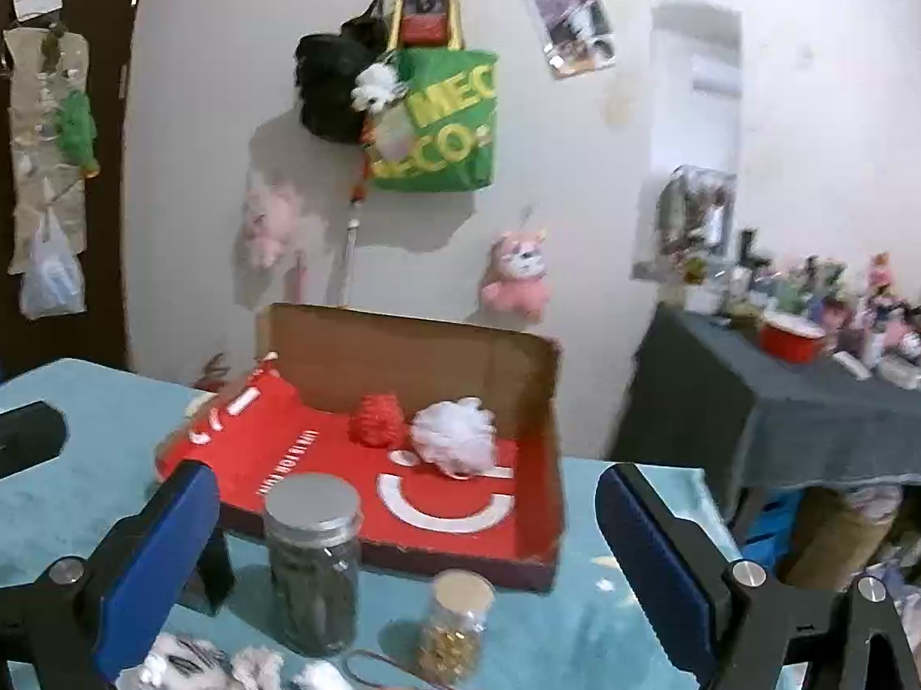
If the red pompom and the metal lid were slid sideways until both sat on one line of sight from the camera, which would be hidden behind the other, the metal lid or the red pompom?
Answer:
The red pompom.
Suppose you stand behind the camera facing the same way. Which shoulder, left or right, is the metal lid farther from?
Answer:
Right.
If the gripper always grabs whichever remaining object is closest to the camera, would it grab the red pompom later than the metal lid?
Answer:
Yes.
